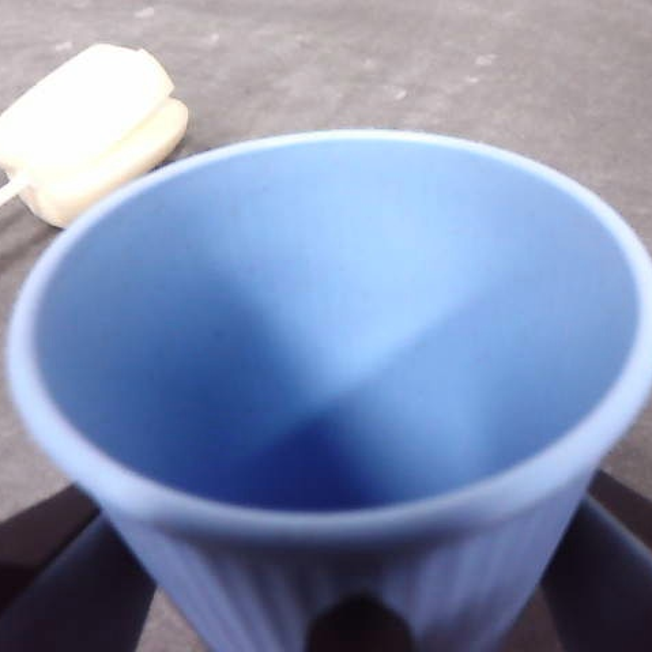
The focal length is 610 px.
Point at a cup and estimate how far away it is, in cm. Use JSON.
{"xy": [339, 406], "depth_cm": 13.5}
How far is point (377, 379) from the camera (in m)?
0.13
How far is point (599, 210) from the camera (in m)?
0.09
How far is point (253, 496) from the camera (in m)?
0.13
